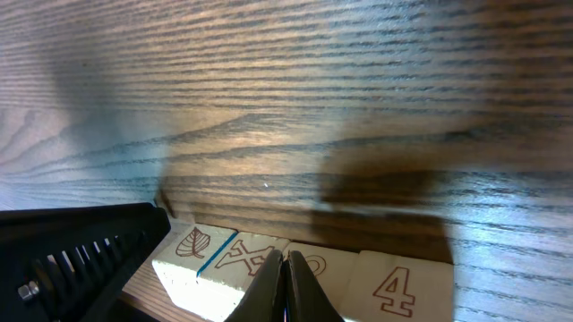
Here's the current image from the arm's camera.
Question: Is the leaf block @ (193,251) more than 17 cm from where the picture was taken?
1) Yes
2) No
Answer: 2) No

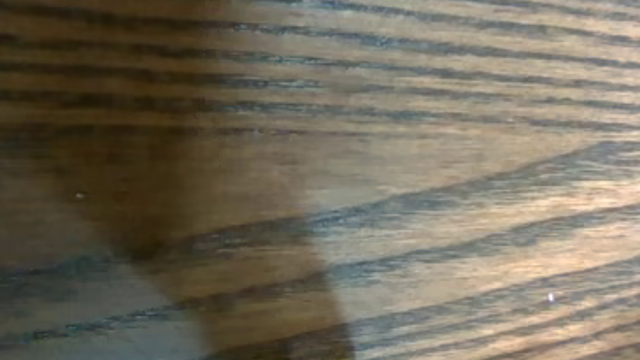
Question: Is the point at (32,104) more than 3 cm from where the picture was taken?
1) Yes
2) No
Answer: 1) Yes

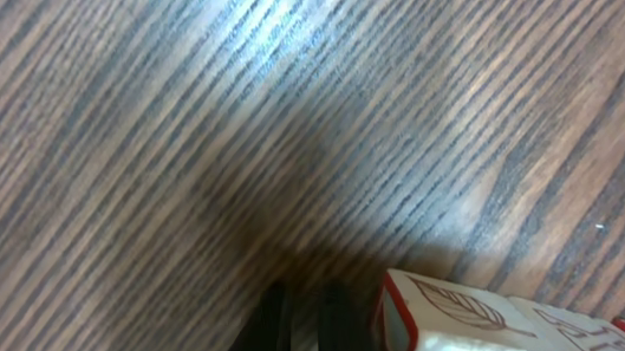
Question: Is the leaf-printed cube @ (475,320) more than 3 cm from where the picture was taken?
1) No
2) Yes
Answer: 2) Yes

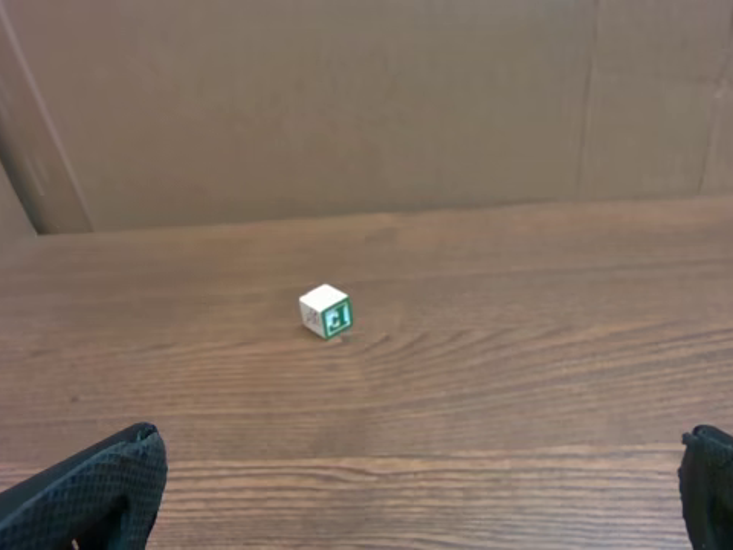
Question: Is the cardboard wall @ (382,106) more than 140 cm from where the picture was taken?
1) No
2) Yes
Answer: 1) No

